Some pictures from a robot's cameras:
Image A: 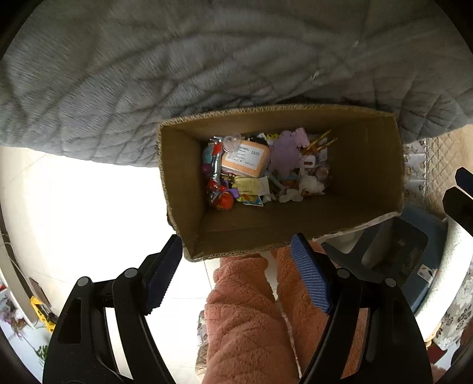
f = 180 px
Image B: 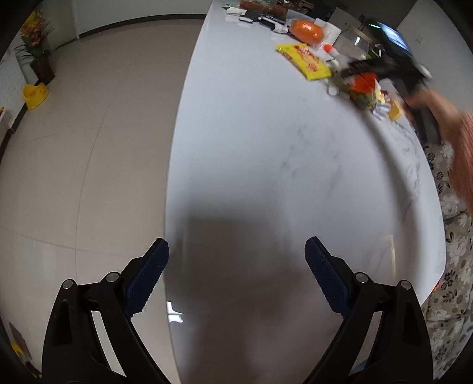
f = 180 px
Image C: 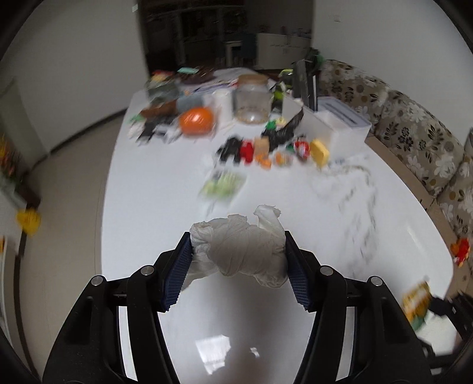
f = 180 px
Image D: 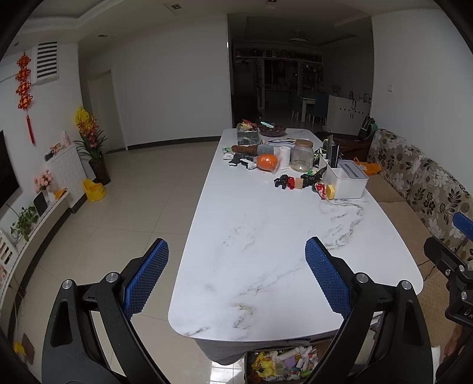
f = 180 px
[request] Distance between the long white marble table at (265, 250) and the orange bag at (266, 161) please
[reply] Straight line: 482 mm.
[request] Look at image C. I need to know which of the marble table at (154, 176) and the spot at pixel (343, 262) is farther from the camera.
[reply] The more distant is the marble table at (154, 176).
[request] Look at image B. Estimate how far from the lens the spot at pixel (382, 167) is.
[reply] 255 mm.
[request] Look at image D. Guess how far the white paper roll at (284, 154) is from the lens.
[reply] The white paper roll at (284, 154) sits about 891 mm away.
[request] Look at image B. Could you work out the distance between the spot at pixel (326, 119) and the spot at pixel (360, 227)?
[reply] Around 173 mm, point to point.
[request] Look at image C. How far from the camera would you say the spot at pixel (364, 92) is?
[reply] The spot at pixel (364, 92) sits about 1087 mm away.
